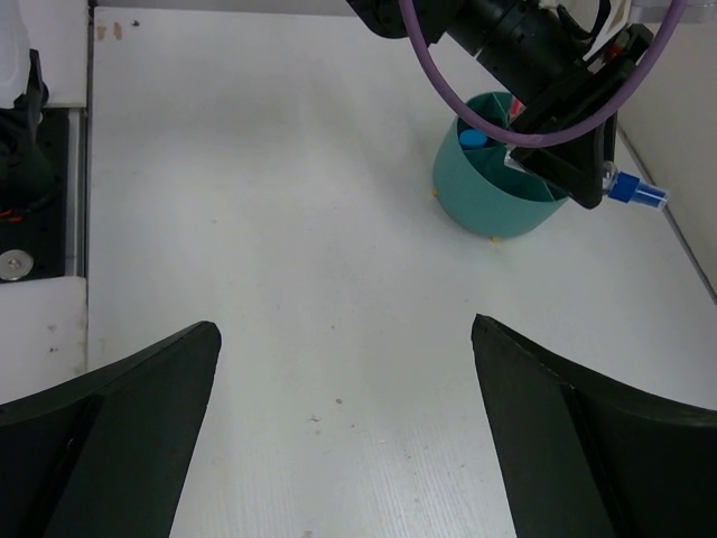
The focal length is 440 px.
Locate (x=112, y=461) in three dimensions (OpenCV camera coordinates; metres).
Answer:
(-0.049, 0.037, 0.087)

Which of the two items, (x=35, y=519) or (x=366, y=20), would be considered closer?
(x=35, y=519)

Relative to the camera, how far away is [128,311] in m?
0.399

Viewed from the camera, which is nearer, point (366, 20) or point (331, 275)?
point (366, 20)

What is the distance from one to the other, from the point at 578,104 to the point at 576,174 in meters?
0.063

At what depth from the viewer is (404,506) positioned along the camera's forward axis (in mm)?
376

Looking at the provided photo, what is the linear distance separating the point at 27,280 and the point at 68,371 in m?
0.095

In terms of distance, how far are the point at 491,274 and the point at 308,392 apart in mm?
241

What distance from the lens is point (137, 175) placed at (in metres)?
0.460

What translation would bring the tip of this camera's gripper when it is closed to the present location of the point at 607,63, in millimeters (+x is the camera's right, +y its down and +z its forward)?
(168, -157, 140)

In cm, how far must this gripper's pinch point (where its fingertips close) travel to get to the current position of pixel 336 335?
28.4

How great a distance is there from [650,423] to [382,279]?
1.330ft

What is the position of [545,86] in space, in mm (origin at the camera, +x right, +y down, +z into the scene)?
(134, -135, 319)

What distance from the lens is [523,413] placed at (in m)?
0.105

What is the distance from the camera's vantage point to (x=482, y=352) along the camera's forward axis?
5.47 inches

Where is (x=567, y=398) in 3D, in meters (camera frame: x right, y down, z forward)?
(0.039, 0.024, 0.082)

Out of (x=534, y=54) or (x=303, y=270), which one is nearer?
(x=534, y=54)

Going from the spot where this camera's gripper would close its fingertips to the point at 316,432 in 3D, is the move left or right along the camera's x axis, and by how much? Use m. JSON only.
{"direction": "left", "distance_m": 0.033}

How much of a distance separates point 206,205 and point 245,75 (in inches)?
7.80

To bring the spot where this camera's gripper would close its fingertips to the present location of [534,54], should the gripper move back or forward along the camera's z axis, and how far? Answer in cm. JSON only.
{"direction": "forward", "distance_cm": 16.2}

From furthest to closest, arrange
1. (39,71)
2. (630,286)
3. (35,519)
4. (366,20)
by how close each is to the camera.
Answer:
(630,286) → (39,71) → (366,20) → (35,519)

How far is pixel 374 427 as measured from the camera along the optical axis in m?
0.399

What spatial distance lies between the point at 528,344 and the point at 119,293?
0.393 meters

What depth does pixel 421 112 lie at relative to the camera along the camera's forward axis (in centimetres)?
58.4

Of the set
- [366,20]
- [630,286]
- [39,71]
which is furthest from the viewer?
[630,286]

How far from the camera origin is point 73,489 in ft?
0.246

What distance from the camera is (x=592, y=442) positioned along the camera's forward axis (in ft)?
0.241
